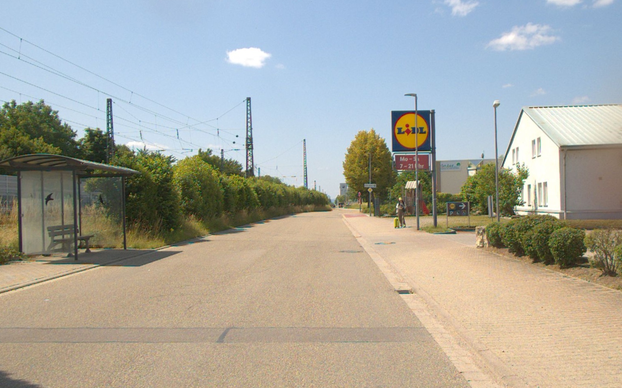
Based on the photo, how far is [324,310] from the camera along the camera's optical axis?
993 centimetres

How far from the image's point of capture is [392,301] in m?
10.9

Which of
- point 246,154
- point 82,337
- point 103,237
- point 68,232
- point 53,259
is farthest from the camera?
point 246,154

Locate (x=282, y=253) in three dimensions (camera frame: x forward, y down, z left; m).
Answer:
(21.58, 1.85, 0.93)

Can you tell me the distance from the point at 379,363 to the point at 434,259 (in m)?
11.5

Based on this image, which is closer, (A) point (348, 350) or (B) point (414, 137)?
(A) point (348, 350)

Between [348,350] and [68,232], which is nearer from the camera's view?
[348,350]

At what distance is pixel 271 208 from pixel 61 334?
59.4 metres

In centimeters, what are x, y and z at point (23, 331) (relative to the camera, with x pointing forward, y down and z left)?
(849, 165, 362)

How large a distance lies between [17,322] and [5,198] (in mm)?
49363

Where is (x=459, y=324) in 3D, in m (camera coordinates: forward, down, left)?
(8.45, 1.60, -1.92)

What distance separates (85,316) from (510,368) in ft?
19.9

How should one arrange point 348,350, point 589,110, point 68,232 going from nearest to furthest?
1. point 348,350
2. point 68,232
3. point 589,110

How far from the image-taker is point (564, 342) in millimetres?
7181

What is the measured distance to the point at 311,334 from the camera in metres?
8.06

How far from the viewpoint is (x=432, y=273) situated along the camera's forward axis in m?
14.6

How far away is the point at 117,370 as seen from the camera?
251 inches

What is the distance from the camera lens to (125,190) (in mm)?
23698

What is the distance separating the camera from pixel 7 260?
53.6 feet

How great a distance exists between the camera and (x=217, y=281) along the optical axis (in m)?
13.8

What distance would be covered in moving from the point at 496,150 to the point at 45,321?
2796 cm

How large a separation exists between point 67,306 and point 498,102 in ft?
87.8

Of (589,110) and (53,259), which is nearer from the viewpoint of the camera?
(53,259)
